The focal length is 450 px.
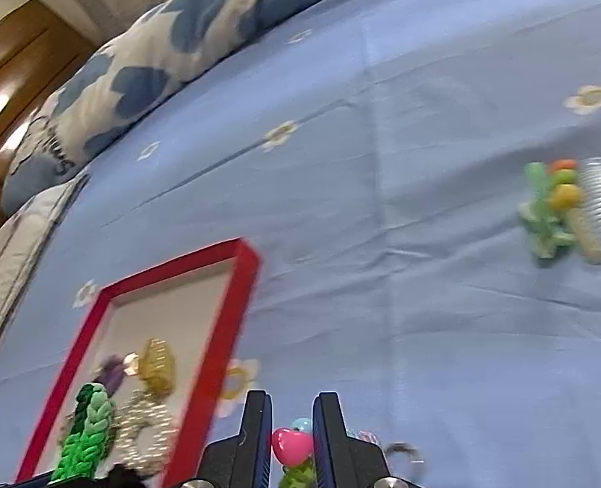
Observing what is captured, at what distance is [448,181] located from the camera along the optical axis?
0.30 metres

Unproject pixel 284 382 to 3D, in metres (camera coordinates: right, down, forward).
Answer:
(-0.010, 0.085, 0.268)

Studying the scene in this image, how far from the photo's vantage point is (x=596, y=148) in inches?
9.67

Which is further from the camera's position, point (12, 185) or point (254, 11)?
point (12, 185)

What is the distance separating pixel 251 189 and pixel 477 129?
0.23 metres

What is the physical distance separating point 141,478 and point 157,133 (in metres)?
0.66

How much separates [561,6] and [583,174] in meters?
0.28

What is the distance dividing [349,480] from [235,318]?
9.70 inches

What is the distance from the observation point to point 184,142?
2.188ft

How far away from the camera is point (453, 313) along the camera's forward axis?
236 millimetres

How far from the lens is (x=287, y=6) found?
771 millimetres

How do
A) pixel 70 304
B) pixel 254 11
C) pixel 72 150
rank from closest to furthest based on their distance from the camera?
pixel 70 304
pixel 254 11
pixel 72 150

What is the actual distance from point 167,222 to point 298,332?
11.49 inches

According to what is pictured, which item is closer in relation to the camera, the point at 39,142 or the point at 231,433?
the point at 231,433

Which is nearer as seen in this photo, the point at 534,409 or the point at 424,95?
the point at 534,409

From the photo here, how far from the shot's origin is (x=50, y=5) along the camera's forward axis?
4.852ft

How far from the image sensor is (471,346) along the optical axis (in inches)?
8.48

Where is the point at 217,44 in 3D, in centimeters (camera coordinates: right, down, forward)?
(-16.5, -41.2, 84.0)

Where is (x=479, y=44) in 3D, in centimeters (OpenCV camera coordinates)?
(18.2, -20.8, 40.0)

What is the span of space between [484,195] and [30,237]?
2.743 feet

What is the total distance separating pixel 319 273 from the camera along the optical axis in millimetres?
318

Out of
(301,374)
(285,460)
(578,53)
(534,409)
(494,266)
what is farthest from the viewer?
(578,53)

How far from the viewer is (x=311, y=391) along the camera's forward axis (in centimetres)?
25.2
